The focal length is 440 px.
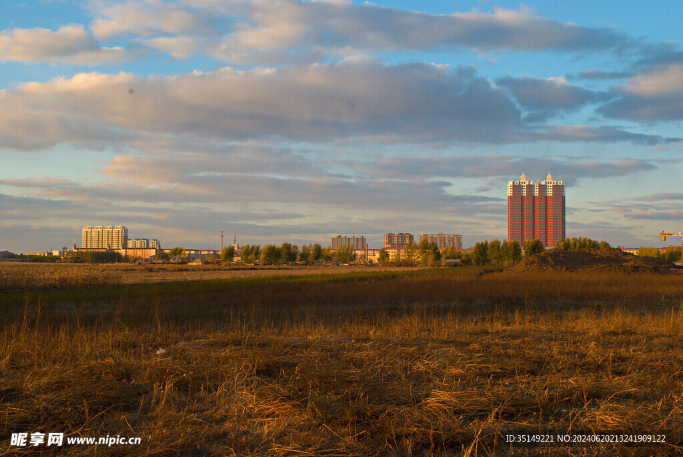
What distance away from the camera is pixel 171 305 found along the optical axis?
56.1ft

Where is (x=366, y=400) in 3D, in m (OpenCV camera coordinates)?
(0.23, 1.60, 4.12)

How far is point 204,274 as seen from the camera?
54.7 m

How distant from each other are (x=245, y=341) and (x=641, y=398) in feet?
17.5

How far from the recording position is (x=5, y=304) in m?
17.5

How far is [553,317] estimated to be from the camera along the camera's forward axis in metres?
11.9

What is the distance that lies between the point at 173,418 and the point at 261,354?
1971 mm

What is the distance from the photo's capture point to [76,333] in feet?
27.6

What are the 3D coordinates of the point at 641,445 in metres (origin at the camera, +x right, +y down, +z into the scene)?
(2.25, 1.62, 3.32)

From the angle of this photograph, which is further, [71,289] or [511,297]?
[71,289]

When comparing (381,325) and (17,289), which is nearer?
(381,325)

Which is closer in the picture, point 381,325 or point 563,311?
point 381,325

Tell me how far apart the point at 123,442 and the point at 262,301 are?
47.1 feet

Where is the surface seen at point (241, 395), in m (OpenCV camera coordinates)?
(-0.97, 1.63, 4.32)

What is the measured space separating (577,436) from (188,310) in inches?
555

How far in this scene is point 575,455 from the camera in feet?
10.5

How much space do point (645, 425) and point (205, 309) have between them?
14.3 m

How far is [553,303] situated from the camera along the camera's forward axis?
17688mm

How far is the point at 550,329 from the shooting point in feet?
29.3

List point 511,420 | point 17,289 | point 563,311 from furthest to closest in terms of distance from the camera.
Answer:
point 17,289
point 563,311
point 511,420

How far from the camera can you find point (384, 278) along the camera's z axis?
3569cm

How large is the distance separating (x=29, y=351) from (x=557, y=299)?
731 inches

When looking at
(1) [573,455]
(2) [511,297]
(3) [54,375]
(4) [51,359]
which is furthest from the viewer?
(2) [511,297]
